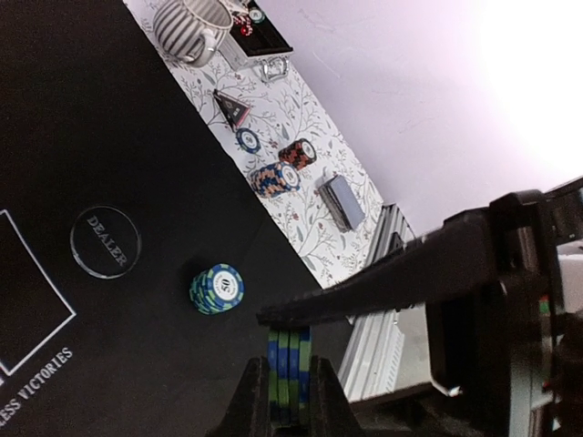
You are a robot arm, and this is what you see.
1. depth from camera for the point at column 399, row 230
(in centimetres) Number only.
69.2
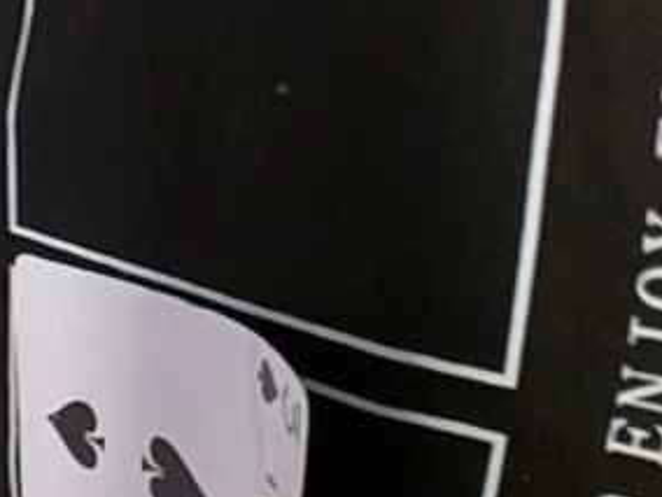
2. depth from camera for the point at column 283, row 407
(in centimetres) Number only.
10.6
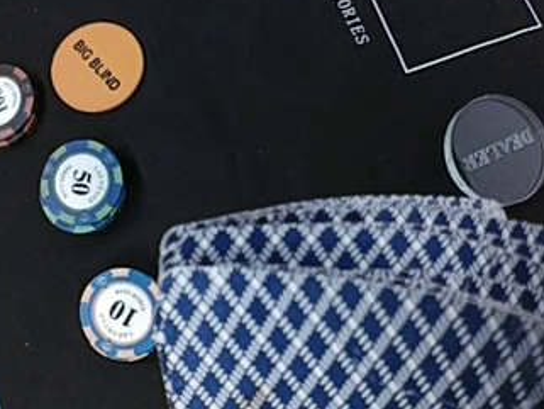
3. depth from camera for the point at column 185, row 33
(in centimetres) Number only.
28.7
